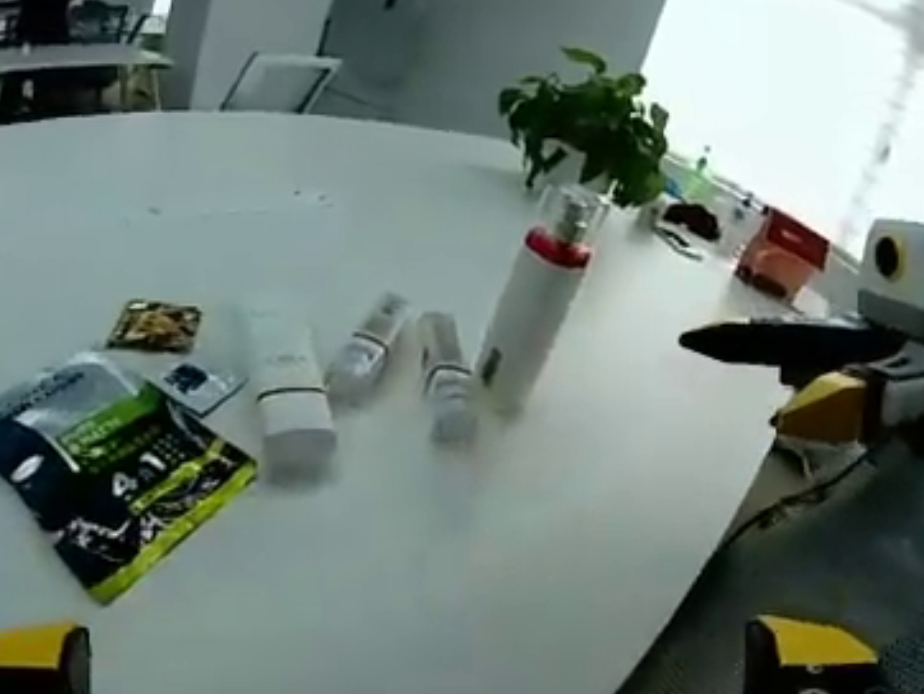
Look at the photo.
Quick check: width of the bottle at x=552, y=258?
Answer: 0.043 m
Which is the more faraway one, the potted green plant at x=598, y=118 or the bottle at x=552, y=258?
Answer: the potted green plant
